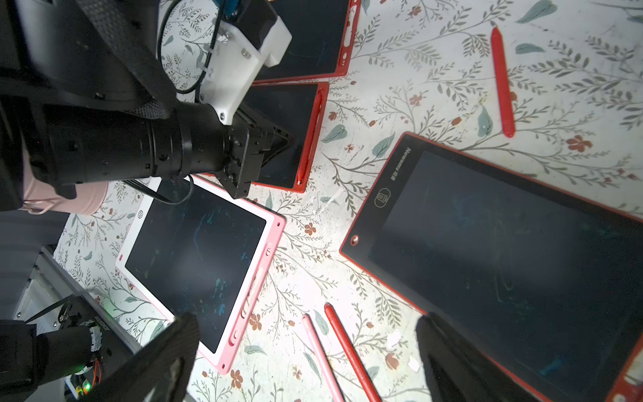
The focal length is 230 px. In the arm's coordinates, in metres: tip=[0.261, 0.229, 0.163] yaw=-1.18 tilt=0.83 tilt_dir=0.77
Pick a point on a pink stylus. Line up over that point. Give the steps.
Pink stylus: pixel (327, 373)
Spot straight below the gripper: (369, 294)
Gap right in the picture: about -0.046 m
Gap up in the picture: about -0.071 m
Picture right, in the arm's axes = (cos(yaw), sin(yaw)) = (cos(-1.18), sin(-1.18)) = (0.381, -0.925)
Picture up, in the arm's axes = (-sin(yaw), cos(yaw)) = (0.925, 0.381)
Move = gap right * picture right + gap up * picture up = -0.046 * (0.381, -0.925) + (-0.071) * (0.925, 0.381) = (-0.083, 0.015) m
New position = tip + move = (0.261, 0.229) + (-0.083, 0.015) = (0.178, 0.244) m
Distance to move = sqrt((-0.083)^2 + 0.015^2) = 0.084 m
Lined up before moving (within 0.02 m)? 0.084 >= 0.02, so no
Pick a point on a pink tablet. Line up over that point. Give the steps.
Pink tablet: pixel (195, 257)
Spot straight below the gripper: (369, 294)
Gap right in the picture: about -0.238 m
Gap up in the picture: about 0.036 m
Picture right, in the arm's axes = (cos(yaw), sin(yaw)) = (cos(-1.18), sin(-1.18)) = (0.381, -0.925)
Picture up, in the arm's axes = (-sin(yaw), cos(yaw)) = (0.925, 0.381)
Move = gap right * picture right + gap up * picture up = -0.238 * (0.381, -0.925) + 0.036 * (0.925, 0.381) = (-0.057, 0.234) m
New position = tip + move = (0.261, 0.229) + (-0.057, 0.234) = (0.204, 0.463) m
Distance to move = sqrt((-0.057)^2 + 0.234^2) = 0.241 m
Lined up before moving (within 0.02 m)? 0.241 >= 0.02, so no
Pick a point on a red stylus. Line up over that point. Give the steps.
Red stylus: pixel (496, 38)
Spot straight below the gripper: (369, 294)
Gap right in the picture: about 0.147 m
Gap up in the picture: about 0.235 m
Picture right, in the arm's axes = (cos(yaw), sin(yaw)) = (cos(-1.18), sin(-1.18)) = (0.381, -0.925)
Picture up, in the arm's axes = (-sin(yaw), cos(yaw)) = (0.925, 0.381)
Move = gap right * picture right + gap up * picture up = 0.147 * (0.381, -0.925) + 0.235 * (0.925, 0.381) = (0.273, -0.046) m
New position = tip + move = (0.261, 0.229) + (0.273, -0.046) = (0.534, 0.183) m
Distance to move = sqrt(0.273^2 + (-0.046)^2) = 0.277 m
Lined up before moving (within 0.02 m)? 0.277 >= 0.02, so no
